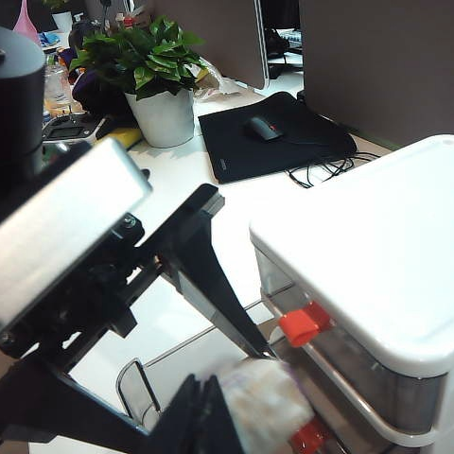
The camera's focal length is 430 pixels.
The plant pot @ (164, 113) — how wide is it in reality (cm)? 12.5
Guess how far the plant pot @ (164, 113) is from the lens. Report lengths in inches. 37.0
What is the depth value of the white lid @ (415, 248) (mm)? 206
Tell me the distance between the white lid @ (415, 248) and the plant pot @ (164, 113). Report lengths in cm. 81.9
